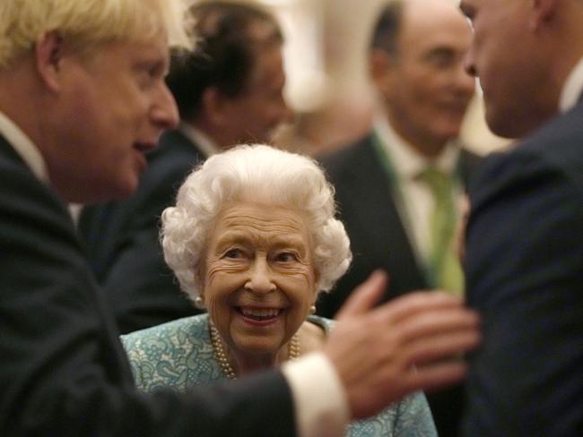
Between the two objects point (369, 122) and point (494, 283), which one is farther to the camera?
point (369, 122)

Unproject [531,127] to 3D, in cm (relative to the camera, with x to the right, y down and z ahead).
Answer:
(46, -17, 235)

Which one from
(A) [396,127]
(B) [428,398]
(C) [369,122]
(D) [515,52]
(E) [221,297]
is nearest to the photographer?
(D) [515,52]

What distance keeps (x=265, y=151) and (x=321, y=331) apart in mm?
533

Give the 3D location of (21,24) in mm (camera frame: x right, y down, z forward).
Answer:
(-506, -363, 2309)

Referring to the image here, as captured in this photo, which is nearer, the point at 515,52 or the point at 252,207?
the point at 515,52

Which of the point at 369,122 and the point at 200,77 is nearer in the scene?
the point at 200,77

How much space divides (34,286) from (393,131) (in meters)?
3.01

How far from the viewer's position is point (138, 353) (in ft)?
10.9

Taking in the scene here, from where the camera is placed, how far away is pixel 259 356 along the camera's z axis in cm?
327

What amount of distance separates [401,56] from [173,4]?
8.62ft

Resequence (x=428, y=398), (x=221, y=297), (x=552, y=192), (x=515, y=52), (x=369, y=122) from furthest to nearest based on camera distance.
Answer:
(x=369, y=122)
(x=428, y=398)
(x=221, y=297)
(x=515, y=52)
(x=552, y=192)

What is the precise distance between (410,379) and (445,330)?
12 cm

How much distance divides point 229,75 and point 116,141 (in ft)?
6.55

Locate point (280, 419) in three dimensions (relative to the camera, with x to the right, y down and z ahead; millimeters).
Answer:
(-18, 329, 2016)

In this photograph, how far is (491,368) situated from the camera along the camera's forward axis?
72.9 inches

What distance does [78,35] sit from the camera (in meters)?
2.35

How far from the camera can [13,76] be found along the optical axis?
2314 millimetres

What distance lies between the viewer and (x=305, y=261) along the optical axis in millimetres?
3293

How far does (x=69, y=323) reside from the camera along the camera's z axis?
202cm

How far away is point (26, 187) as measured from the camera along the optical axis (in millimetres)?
2092

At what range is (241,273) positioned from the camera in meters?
3.23

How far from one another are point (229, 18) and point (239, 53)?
5.6 inches
